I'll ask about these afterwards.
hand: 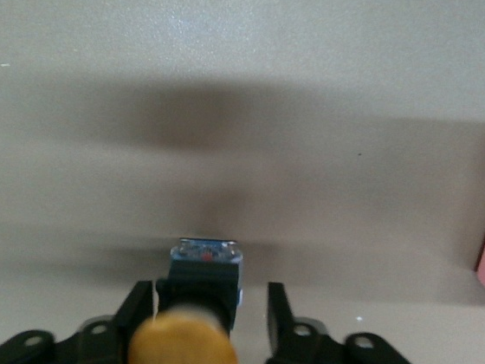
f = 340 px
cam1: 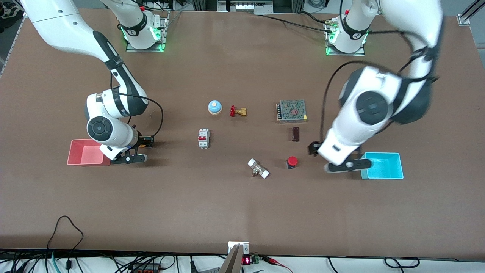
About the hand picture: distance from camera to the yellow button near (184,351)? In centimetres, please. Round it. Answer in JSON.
{"estimate_cm": 11}
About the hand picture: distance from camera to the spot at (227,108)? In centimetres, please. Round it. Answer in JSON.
{"estimate_cm": 16}
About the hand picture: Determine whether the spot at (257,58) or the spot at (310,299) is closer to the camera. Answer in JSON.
{"estimate": "spot at (257,58)"}
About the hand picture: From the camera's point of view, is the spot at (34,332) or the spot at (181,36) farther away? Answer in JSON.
{"estimate": "spot at (181,36)"}
